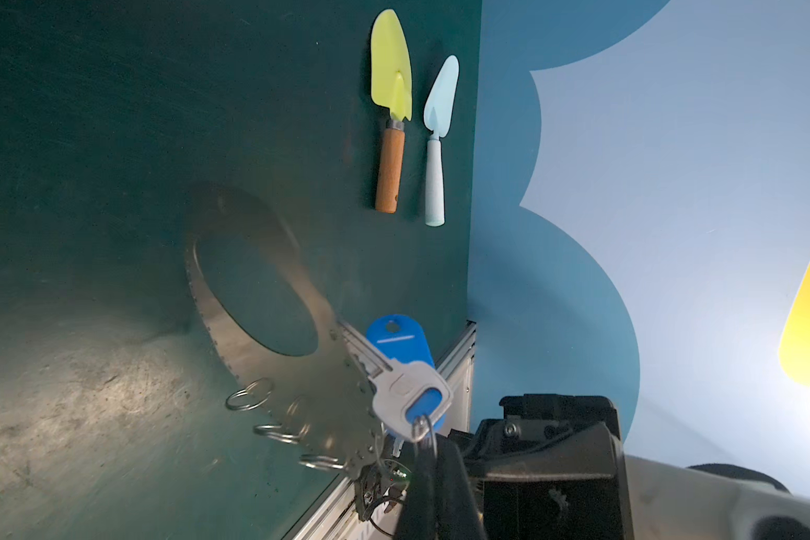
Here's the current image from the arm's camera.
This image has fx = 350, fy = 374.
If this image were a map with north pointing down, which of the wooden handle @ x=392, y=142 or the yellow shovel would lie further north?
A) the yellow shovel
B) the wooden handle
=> B
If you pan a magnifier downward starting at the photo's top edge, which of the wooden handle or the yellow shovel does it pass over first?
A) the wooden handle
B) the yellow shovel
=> B
